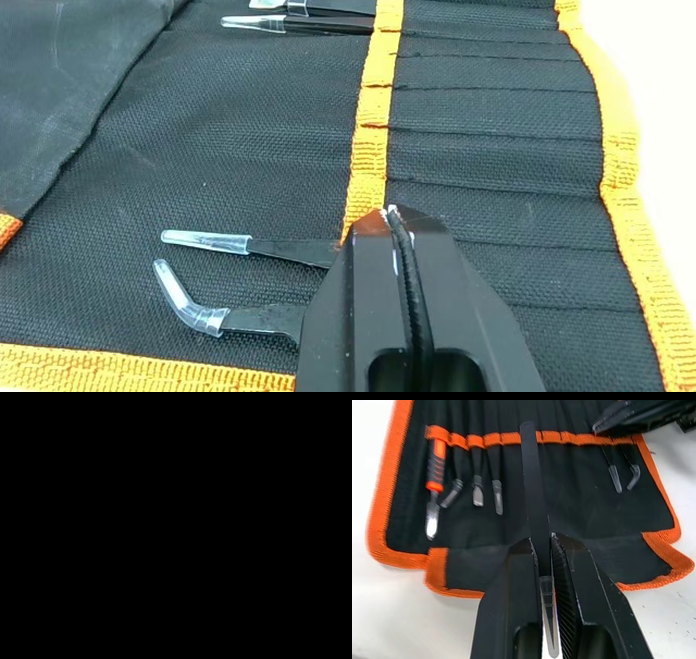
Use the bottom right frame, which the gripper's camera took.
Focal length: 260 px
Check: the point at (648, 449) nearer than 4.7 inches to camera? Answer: Nope.
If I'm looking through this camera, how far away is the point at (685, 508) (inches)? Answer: 7.7 inches.
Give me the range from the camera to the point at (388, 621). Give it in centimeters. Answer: 15.6 centimeters.
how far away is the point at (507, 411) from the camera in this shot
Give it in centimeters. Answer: 22.8 centimeters.
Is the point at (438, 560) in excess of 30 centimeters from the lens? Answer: Nope.
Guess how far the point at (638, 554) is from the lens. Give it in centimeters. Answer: 17.6 centimeters.
